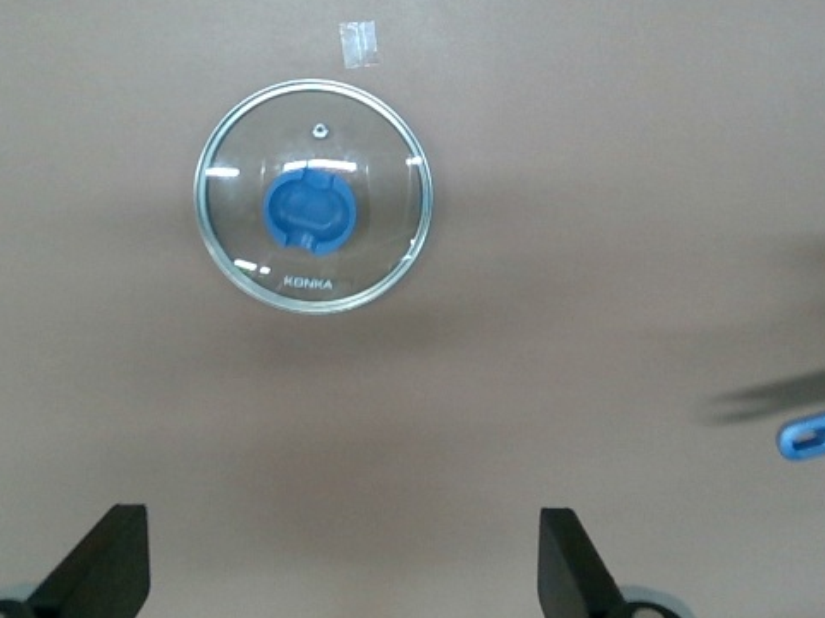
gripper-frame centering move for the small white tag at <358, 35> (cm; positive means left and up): (1.1, 19.5)
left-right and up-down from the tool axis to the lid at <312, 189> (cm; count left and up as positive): (4.4, 9.2)
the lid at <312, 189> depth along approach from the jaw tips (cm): 31.2
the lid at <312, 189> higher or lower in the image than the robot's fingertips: higher
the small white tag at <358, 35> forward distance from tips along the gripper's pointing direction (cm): 30.4
